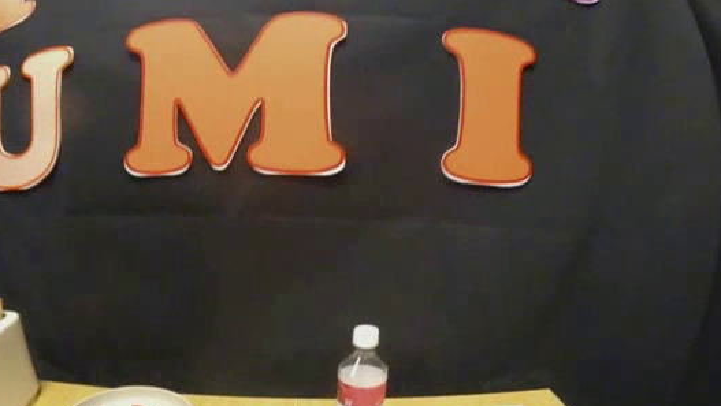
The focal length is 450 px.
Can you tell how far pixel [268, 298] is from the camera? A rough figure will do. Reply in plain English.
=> That's 27 inches.
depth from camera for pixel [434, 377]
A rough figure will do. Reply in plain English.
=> Pixel [434, 377] sits about 28 inches away.
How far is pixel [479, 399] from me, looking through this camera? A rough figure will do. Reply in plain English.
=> Maybe 25 inches.
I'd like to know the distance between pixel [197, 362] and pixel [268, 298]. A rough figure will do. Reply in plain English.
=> Best guess: 8 inches.
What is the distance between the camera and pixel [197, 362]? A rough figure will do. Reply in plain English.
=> Somewhere near 27 inches.
